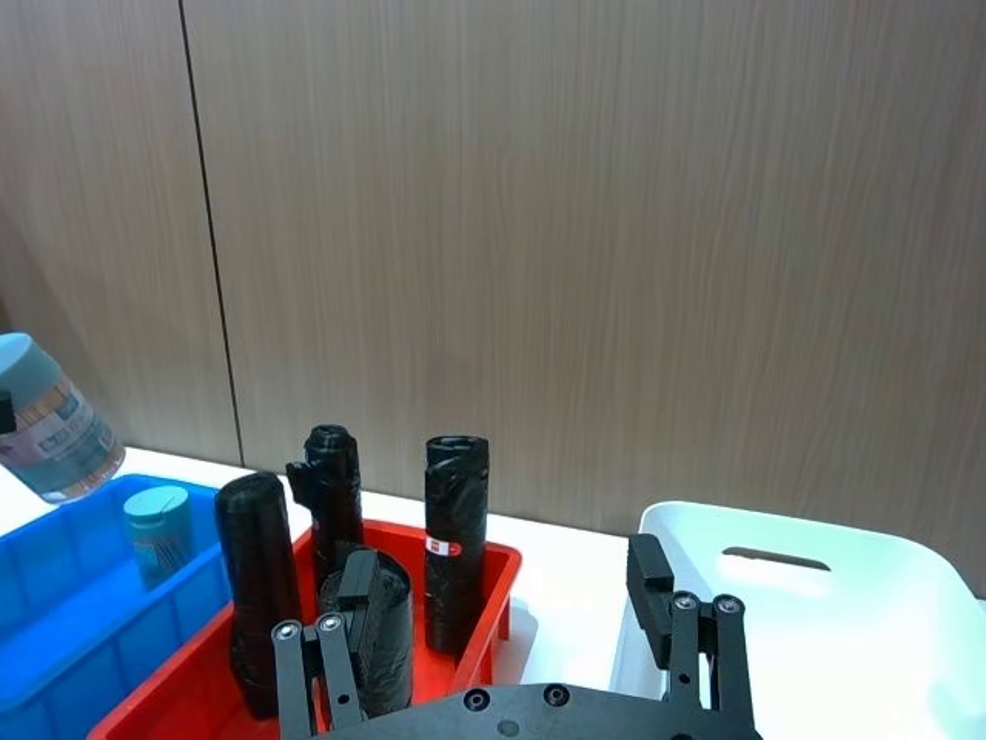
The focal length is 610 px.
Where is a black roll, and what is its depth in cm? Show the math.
Pixel: (251, 515)
Endpoints: (233, 598), (295, 592)
Apparent span = sqrt((295 - 233)^2 + (598 - 592)^2) = 62 px
True span ≈ 3.8 cm
Distance from the camera = focal length * true span / apparent span = 610 * 3.8 / 62 = 37.4 cm
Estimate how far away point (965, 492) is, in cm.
50.8
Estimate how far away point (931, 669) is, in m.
0.39
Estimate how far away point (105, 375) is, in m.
0.77
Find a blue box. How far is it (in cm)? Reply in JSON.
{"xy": [67, 563], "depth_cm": 51.7}
